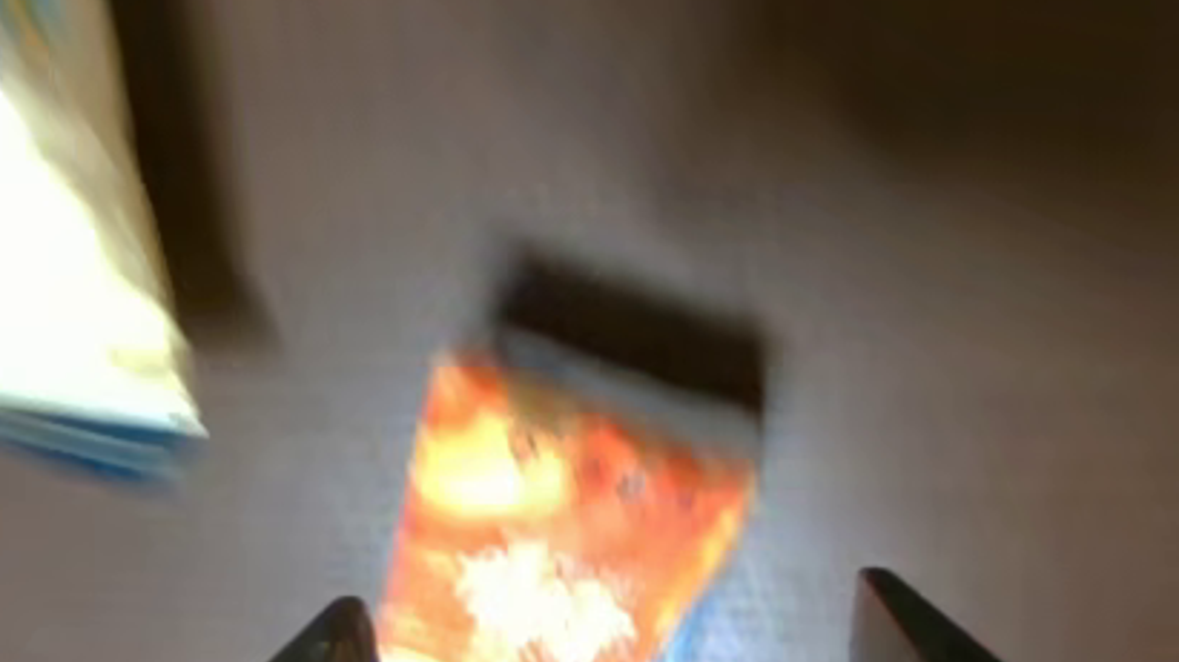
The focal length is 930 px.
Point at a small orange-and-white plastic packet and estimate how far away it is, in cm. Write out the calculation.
Pixel: (578, 514)
Edge pixels: (396, 545), (666, 649)
Span in pixels = √((666 − 396)² + (649 − 545)²) = 289 px
Physical span ≈ 4.6 cm
Distance = focal length × physical span ÷ span in pixels = 930 × 4.6 ÷ 289 = 14.8 cm
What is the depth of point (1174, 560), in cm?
15.7
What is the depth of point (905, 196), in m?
0.151
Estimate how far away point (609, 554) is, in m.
0.140
